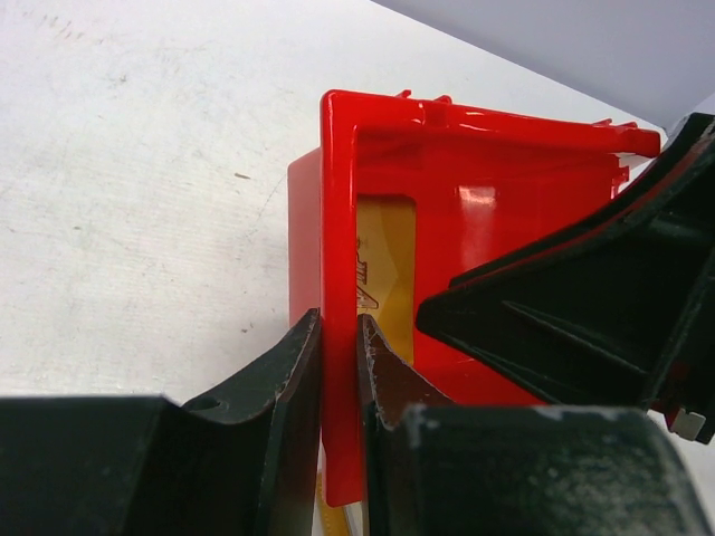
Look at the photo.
How far away does the surface at (66, 357) sit from the point where this was shot? No need to be exact. Reply in plain English.

The camera's distance to the surface at (66, 357) comes out to 24 cm.

Now find how far the surface at (192, 482) is from the surface at (66, 357). No need to be exact. Reply in plain English.

The distance from the surface at (66, 357) to the surface at (192, 482) is 25 cm.

Could you estimate how far the surface at (192, 482) is from the camera? No need to be exact. Reply in plain English.

The camera sees the surface at (192, 482) at a depth of 4 cm.

How much farther into the scene does the surface at (291, 134) lie than the surface at (428, 103)? No need to be exact. Reply in plain English.

Along the optical axis, the surface at (291, 134) lies beyond the surface at (428, 103) by 27 cm.

Determine the distance from the surface at (302, 328) to the surface at (428, 103). No need to be exact. Reply in plain English.

The distance from the surface at (302, 328) to the surface at (428, 103) is 8 cm.

Looking at this photo, what's the depth of the surface at (284, 400)? No need to be exact. Reply in plain English.

The estimated depth of the surface at (284, 400) from the camera is 8 cm.

Distance of the surface at (78, 390) from the lens? No need to be exact. Reply in plain English.

Along the camera's viewing axis, the surface at (78, 390) is 24 cm out.

